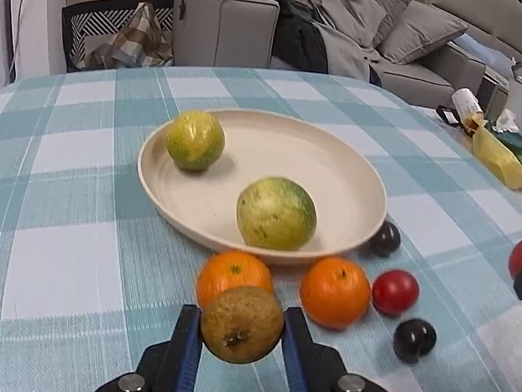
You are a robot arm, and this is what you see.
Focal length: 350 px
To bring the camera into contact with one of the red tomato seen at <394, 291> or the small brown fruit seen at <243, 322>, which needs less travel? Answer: the small brown fruit
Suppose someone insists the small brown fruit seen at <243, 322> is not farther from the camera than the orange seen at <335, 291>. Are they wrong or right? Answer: right
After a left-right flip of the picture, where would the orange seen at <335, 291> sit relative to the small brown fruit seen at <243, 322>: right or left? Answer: left
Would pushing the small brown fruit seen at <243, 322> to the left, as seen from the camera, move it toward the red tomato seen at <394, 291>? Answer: no
